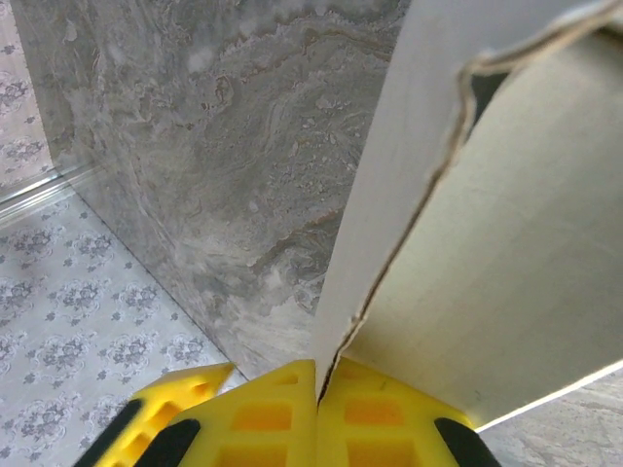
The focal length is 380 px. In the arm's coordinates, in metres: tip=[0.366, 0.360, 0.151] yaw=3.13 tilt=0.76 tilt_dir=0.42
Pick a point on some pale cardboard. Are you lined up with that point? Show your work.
Pale cardboard: pixel (421, 336)
Where the gripper would land if it went straight down: (507, 160)
Gap right in the picture ≈ 0.018 m, after correcting for the viewing angle (in raw pixels, the point is left of the landing spot)
Gap up in the picture ≈ 0.022 m, after correcting for the viewing angle (in raw pixels, the point is below the landing spot)
Picture right, in the arm's axes = (cos(yaw), sin(yaw)) = (cos(3.13), sin(3.13)) = (-1.000, 0.012)
Picture up, in the arm's axes = (-sin(yaw), cos(yaw)) = (-0.012, -1.000)
Move = gap right * picture right + gap up * picture up = 0.018 * (-1.000, 0.012) + 0.022 * (-0.012, -1.000) = (-0.018, -0.022) m
New position = tip + move = (0.366, 0.360) + (-0.018, -0.022) = (0.348, 0.338) m
Length of the move = sqrt((-0.018)^2 + (-0.022)^2) = 0.028 m
Lined up (within 0.02 m)? 0.028 >= 0.02, so no
